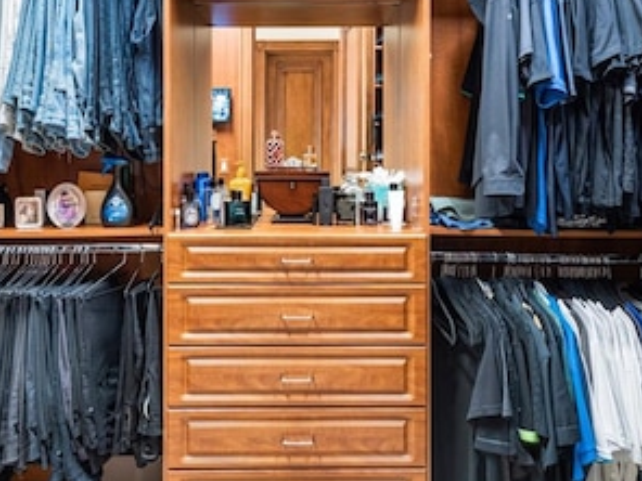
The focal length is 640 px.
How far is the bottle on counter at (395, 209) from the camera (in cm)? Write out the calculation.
Endpoints: (396, 182), (396, 231)
Actual size ≈ 15.3 cm
Size in the image = 231 - 182 = 49 px
Depth = focal length · actual size / size in the image = 640 · 15.3 / 49 = 199.8 cm
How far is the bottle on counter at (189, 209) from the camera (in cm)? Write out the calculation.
Endpoints: (188, 185), (191, 228)
Actual size ≈ 13.6 cm
Size in the image = √((191 - 188)² + (228 - 185)²) = 43 px
Depth = focal length · actual size / size in the image = 640 · 13.6 / 43 = 202.4 cm
